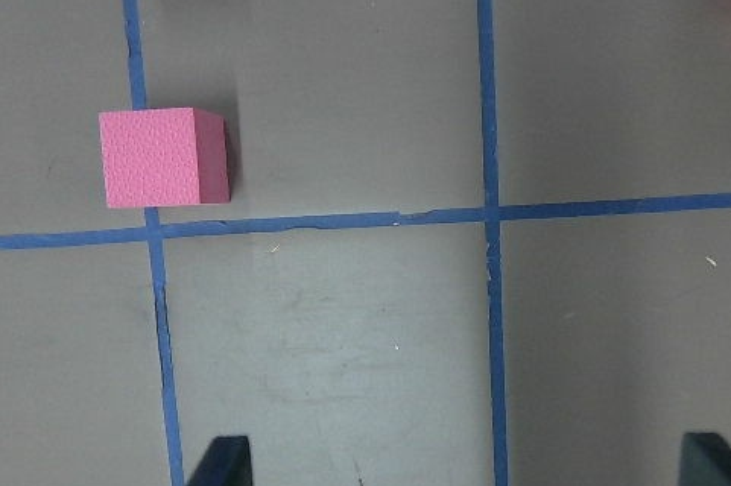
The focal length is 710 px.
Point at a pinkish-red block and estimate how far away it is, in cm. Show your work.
Position in the image: (163, 154)
Edge pixels: (104, 160), (226, 154)
Apparent size = √((226 - 104)² + (160 - 154)²) = 122 px
Real size ≈ 7.7 cm
Distance from the camera = focal length × real size / apparent size = 710 × 7.7 / 122 = 44.8 cm
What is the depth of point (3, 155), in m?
0.505
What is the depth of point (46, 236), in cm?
51.2
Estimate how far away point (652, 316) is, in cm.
49.2
